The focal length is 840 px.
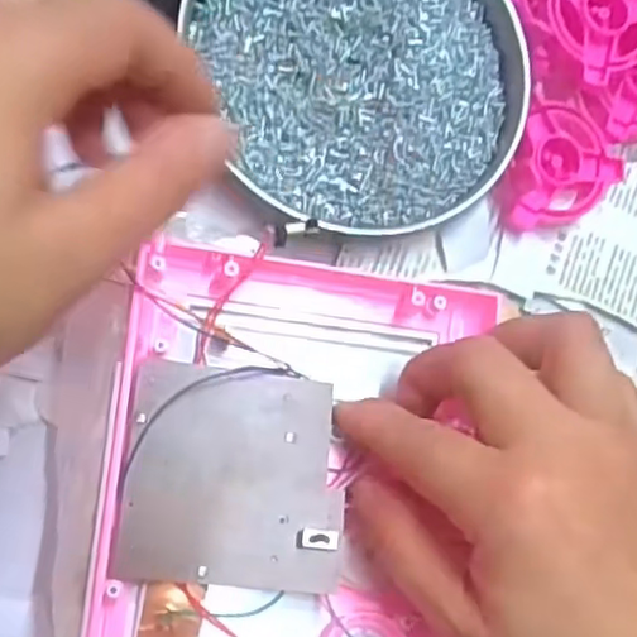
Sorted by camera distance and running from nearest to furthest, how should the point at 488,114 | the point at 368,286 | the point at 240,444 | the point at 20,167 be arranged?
the point at 20,167, the point at 240,444, the point at 368,286, the point at 488,114

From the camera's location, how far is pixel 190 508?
0.27 metres

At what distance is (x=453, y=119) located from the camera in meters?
0.35

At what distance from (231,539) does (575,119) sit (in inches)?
8.72

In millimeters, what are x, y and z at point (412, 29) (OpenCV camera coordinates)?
(36, -112, 343)

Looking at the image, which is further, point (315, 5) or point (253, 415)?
point (315, 5)

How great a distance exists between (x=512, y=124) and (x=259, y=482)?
17.9cm

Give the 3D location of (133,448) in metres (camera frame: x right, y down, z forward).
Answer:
(-0.061, 0.043, 0.271)

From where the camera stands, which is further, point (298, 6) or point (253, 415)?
point (298, 6)

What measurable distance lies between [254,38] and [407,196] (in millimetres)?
85

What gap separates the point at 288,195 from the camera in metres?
0.33

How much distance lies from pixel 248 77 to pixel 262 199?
52 mm

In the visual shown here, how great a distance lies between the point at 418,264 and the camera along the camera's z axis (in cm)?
34.4

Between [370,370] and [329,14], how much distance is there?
0.463ft

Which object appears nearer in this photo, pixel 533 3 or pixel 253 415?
pixel 253 415

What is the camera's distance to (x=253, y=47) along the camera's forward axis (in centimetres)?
33.6

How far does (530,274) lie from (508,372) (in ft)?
0.36

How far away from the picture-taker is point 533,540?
0.727 feet

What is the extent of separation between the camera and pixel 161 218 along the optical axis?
0.22 meters

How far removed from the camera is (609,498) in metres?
0.23

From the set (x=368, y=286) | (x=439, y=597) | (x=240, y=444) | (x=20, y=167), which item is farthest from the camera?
(x=368, y=286)

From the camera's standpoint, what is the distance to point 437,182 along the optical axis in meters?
0.34

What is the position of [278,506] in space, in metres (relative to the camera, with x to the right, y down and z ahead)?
(-0.014, 0.064, 0.280)
